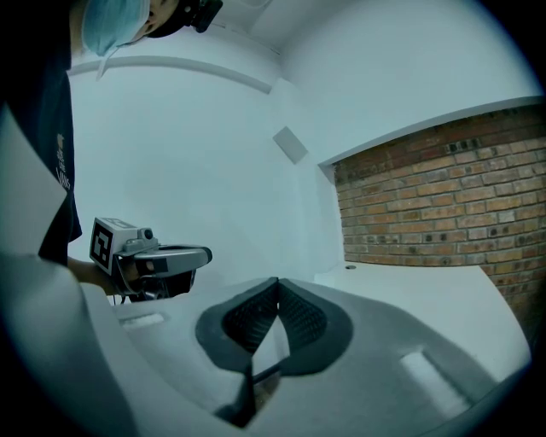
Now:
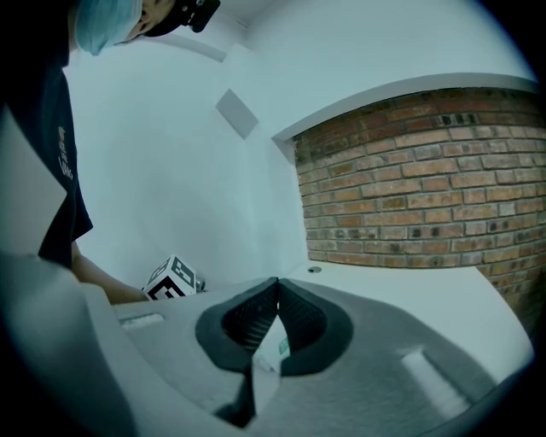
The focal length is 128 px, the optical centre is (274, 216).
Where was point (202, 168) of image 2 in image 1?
[269, 188]
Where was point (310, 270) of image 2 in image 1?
[347, 267]
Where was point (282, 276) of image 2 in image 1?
[325, 271]
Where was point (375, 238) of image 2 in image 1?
[398, 242]
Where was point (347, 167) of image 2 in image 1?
[376, 188]
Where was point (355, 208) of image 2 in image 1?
[382, 219]
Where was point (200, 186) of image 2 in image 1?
[268, 201]
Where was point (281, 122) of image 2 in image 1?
[325, 153]
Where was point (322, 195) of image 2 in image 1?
[357, 209]
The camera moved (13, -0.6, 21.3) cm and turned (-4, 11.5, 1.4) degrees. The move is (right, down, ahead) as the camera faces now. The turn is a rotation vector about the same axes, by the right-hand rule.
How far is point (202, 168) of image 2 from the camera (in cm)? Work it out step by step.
In image 1: (269, 188)
Lens distortion: too large to triangulate
Depth ≈ 49.7 cm
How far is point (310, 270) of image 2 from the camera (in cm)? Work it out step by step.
In image 1: (347, 267)
Lens distortion: too large to triangulate
Depth ≈ 58.9 cm
